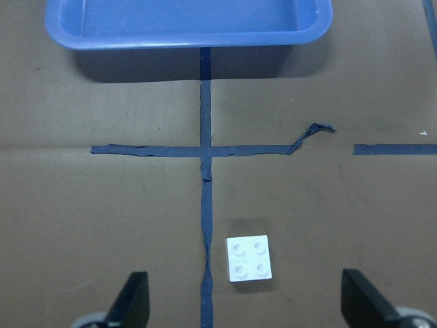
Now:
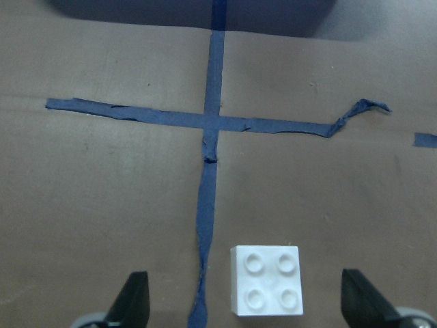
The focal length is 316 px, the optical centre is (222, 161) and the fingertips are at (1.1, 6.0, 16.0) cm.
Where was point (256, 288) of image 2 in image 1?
[240, 264]
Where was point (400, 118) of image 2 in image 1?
[342, 135]
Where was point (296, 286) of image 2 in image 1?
[266, 261]
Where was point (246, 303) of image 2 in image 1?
[234, 274]
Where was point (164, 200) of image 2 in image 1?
[178, 210]
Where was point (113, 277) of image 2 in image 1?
[150, 264]
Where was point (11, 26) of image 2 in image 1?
[57, 94]
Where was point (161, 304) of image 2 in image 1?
[182, 278]
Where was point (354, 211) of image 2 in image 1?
[309, 206]
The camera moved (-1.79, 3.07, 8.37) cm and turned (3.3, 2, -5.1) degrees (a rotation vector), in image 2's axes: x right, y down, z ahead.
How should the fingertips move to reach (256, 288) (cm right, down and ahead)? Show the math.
Same point in image 1: (240, 264)
Lens distortion: small
Corrected for the turn = (240, 264) rotated by (-3.3, -2, 5.1) degrees = (219, 285)
Disparity in x = 219 - 256 = -37 px
Pixels from centre = 219 - 222 = -3 px
Depth = (focal length · move right - pixels from centre · move ahead) / disparity = (316 · (-1.79) - (-3) · 8.37) / (-37) = (-565.64 - (-25.11)) / (-37) = -540.53 / (-37) = 14.6 cm
Right of the camera = (x - centre x) · depth / focal length = (256 - 222) · 14.6 / 316 = 1.6 cm
Down from the camera = (y - centre y) · depth / focal length = (288 - 161) · 14.6 / 316 = 5.9 cm
From the fingertips = (right, down, depth) - fingertips = (1.6, 5.9, 14.6) - (1.1, 6.0, 16.0) = (0.5, -0.1, -1.4) cm
Between the fingers? yes
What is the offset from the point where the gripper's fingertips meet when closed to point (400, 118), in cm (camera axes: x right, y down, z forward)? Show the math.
Same point in image 1: (342, 135)
Lens distortion: small
Corrected for the turn = (342, 135) rotated by (-3.3, -2, 5.1) degrees = (330, 164)
Disparity in x = 330 - 400 = -70 px
Pixels from centre = 330 - 222 = 108 px
Depth = (focal length · move right - pixels from centre · move ahead) / disparity = (316 · (-1.79) - 108 · 8.37) / (-70) = (-565.64 - 903.96) / (-70) = -1469.6 / (-70) = 21.0 cm
Right of the camera = (x - centre x) · depth / focal length = (400 - 222) · 21.0 / 316 = 11.8 cm
Down from the camera = (y - centre y) · depth / focal length = (118 - 161) · 21.0 / 316 = -2.9 cm
From the fingertips = (right, down, depth) - fingertips = (11.8, -2.9, 21.0) - (1.1, 6.0, 16.0) = (10.7, -8.9, 5.0) cm
Between the fingers? no
